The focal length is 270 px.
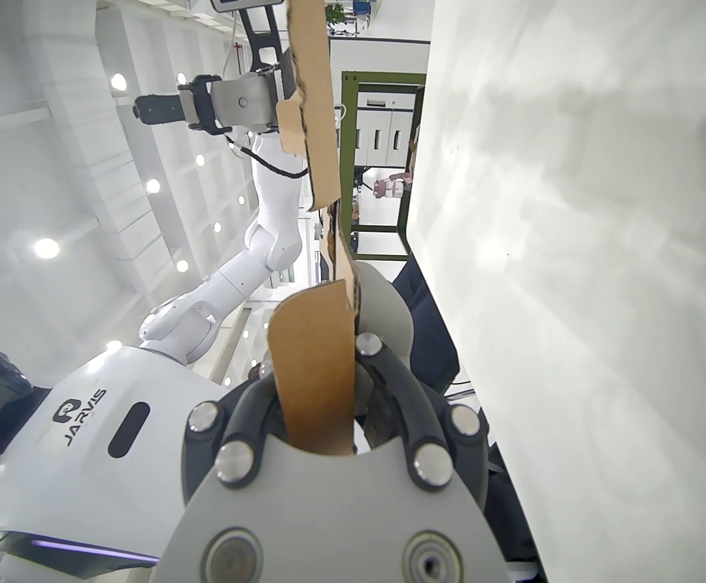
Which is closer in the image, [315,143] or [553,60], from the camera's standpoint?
[315,143]

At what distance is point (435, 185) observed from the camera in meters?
0.467

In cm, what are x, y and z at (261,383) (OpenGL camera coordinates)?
(-2.5, -3.2, -8.0)

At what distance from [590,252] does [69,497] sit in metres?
0.543

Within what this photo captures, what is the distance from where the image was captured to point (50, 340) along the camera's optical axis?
3164 mm

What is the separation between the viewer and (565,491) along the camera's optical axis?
0.182m

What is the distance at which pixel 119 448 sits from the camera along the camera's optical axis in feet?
0.989

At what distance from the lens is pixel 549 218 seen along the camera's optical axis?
207mm

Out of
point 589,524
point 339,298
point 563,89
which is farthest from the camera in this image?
point 563,89

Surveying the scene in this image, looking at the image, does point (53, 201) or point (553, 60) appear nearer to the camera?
point (553, 60)

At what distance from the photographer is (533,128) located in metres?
0.221

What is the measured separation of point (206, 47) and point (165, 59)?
4.468 feet

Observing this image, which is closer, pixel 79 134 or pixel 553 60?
pixel 553 60

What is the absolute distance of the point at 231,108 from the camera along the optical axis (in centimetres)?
24.0

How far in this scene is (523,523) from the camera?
51.1cm

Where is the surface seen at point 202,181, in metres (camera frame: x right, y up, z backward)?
(-2.901, 2.050, -5.418)

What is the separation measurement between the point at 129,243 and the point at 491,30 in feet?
17.338

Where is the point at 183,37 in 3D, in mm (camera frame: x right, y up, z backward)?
(-2824, 4392, -4407)

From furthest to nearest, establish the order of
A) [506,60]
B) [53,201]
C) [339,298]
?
[53,201], [506,60], [339,298]

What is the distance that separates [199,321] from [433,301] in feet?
1.935

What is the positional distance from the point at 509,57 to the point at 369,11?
556.3 centimetres

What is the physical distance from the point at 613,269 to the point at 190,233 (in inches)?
237.13

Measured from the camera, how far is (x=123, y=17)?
333.0cm
